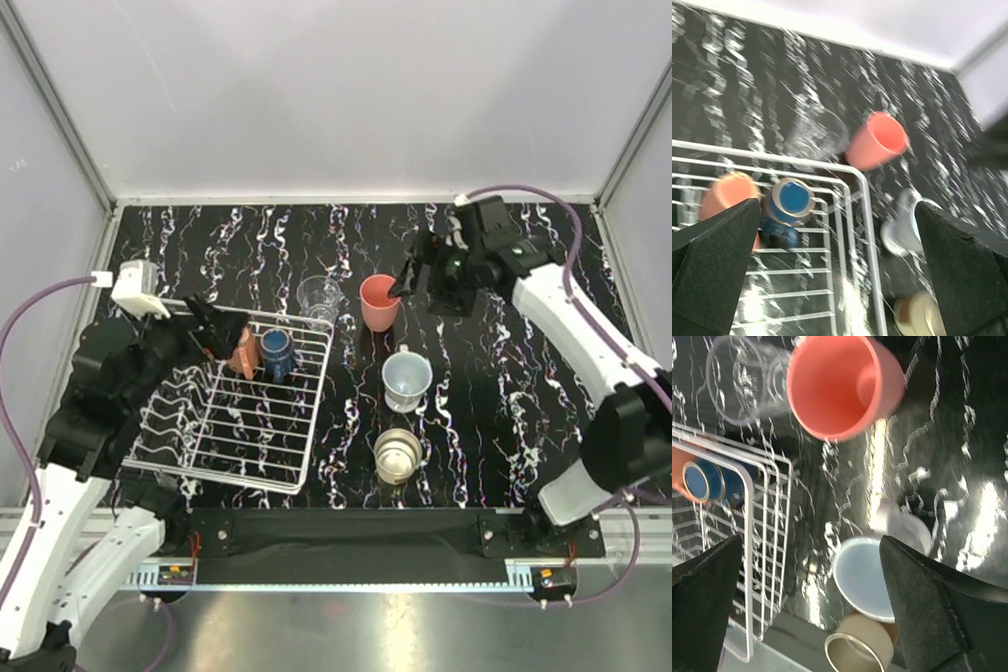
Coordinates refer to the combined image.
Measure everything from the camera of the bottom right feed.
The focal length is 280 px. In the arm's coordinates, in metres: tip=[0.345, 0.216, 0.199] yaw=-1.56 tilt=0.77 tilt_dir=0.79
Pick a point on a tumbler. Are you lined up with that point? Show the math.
Tumbler: pixel (841, 386)
Going straight down, the gripper lands at: (910, 473)
Offset right in the picture ≈ -0.063 m
Offset up in the picture ≈ 0.089 m
Picture right, in the arm's axes = (cos(yaw), sin(yaw)) = (cos(-1.56), sin(-1.56)) = (0.011, -1.000)
Picture up, in the arm's axes = (-sin(yaw), cos(yaw)) = (1.000, 0.011)
Move = offset right · picture right + offset up · picture up = -0.063 · (0.011, -1.000) + 0.089 · (1.000, 0.011) = (0.088, 0.064) m
Goal = tip + move = (0.345, 0.216) + (0.088, 0.064) = (0.433, 0.280) m
Distance to move = √(0.088² + 0.064²) = 0.109 m
Lined up (within 0.02 m)? 0.109 ≥ 0.02, so no
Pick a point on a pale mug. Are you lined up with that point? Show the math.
Pale mug: pixel (873, 574)
Going straight down, the gripper lands at: (910, 473)
Offset right in the picture ≈ -0.013 m
Offset up in the picture ≈ -0.100 m
Picture right, in the arm's axes = (cos(yaw), sin(yaw)) = (cos(-1.56), sin(-1.56)) = (0.011, -1.000)
Picture up, in the arm's axes = (-sin(yaw), cos(yaw)) = (1.000, 0.011)
Move = offset right · picture right + offset up · picture up = -0.013 · (0.011, -1.000) + (-0.100) · (1.000, 0.011) = (-0.100, 0.012) m
Goal = tip + move = (0.345, 0.216) + (-0.100, 0.012) = (0.245, 0.228) m
Distance to move = √((-0.100)² + 0.012²) = 0.101 m
Lined up (within 0.02 m)? 0.101 ≥ 0.02, so no
